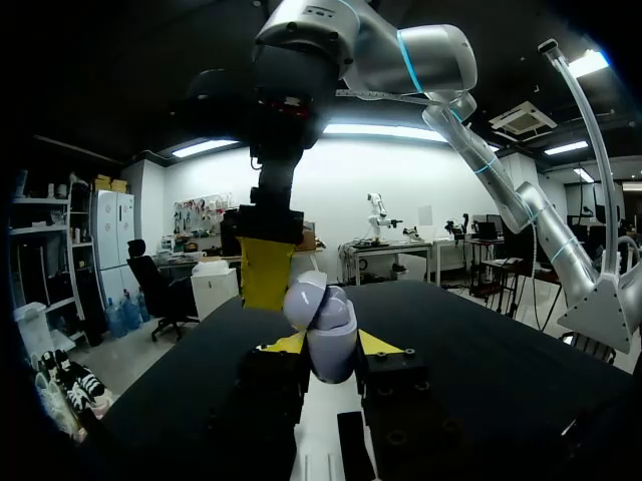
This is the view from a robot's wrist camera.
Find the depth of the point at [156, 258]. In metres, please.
About 2.302 metres.
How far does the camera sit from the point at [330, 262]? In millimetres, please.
About 3158 millimetres.
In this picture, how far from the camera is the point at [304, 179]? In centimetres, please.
About 308.0 centimetres.
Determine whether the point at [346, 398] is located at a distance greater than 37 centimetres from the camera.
No.
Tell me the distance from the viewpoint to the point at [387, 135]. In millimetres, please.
About 3138 millimetres.
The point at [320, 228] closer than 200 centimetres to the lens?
No.
